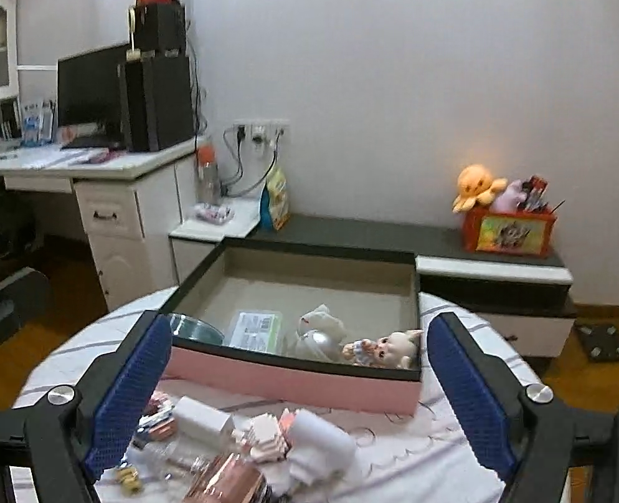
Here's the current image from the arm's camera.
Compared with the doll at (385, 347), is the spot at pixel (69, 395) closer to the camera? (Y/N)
Y
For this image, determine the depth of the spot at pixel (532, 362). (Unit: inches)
49.1 in
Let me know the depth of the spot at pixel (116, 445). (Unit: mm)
74 mm
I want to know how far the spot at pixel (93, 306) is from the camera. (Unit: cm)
162.3 cm
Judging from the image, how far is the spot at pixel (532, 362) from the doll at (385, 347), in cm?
123.3 cm
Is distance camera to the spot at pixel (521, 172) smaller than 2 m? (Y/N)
Y
